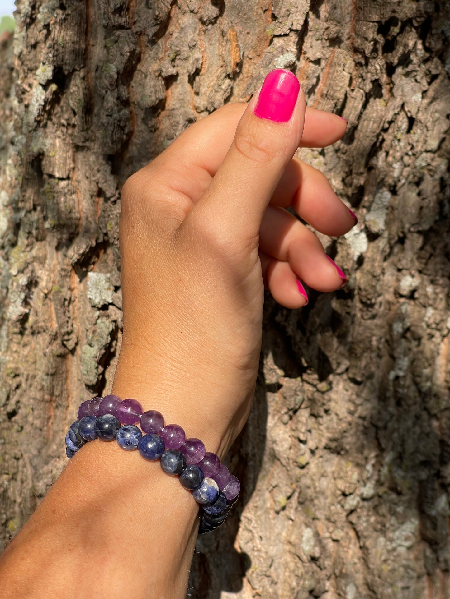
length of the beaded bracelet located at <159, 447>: 2.4 inches.
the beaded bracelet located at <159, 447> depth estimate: 9.3 inches.
